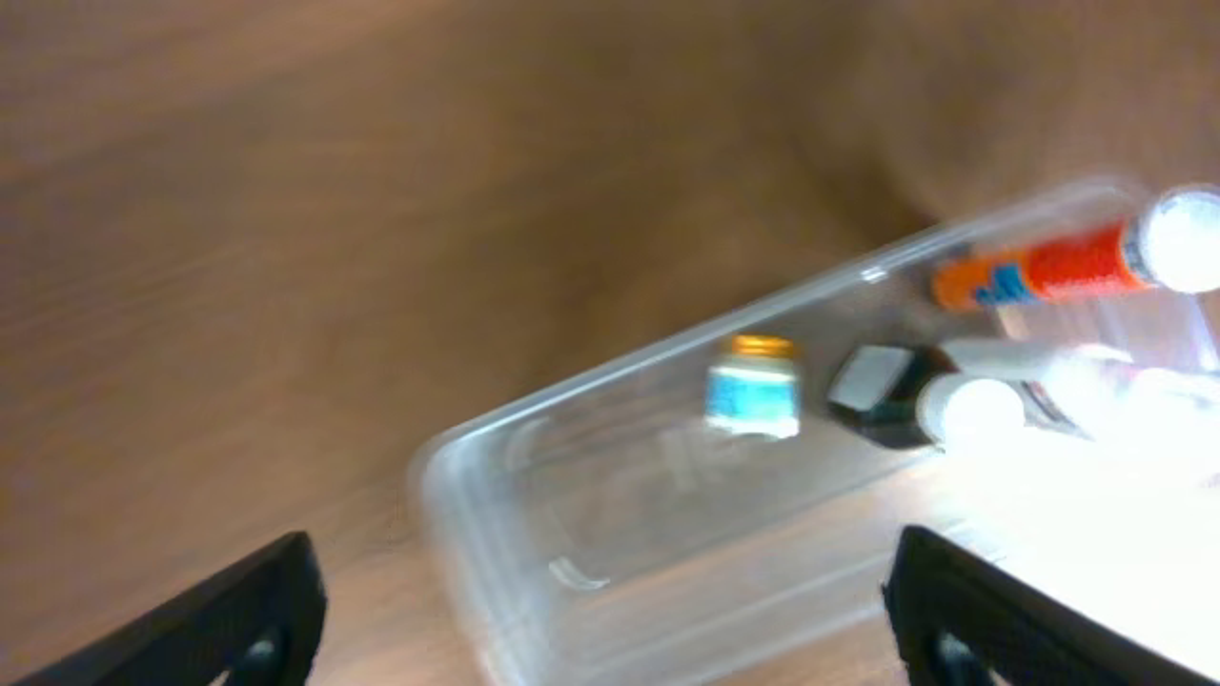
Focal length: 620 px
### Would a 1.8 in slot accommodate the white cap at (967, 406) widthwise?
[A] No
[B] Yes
B

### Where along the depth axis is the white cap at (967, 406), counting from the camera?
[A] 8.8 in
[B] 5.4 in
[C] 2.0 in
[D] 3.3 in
A

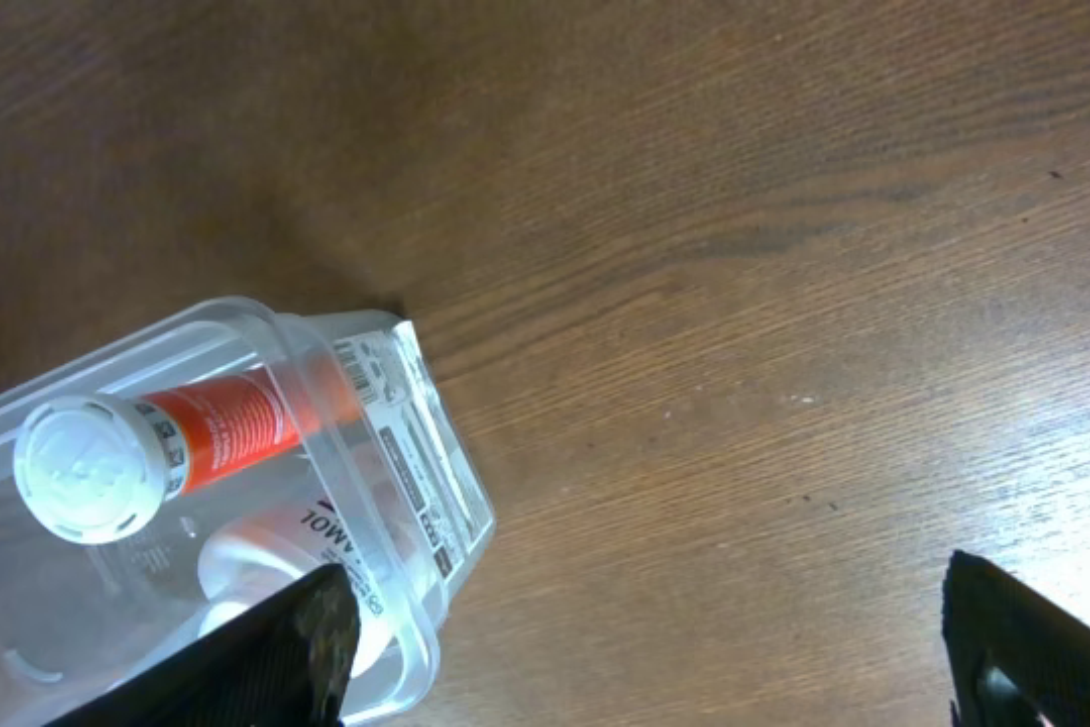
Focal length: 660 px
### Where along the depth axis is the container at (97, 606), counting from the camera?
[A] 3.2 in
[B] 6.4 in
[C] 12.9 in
C

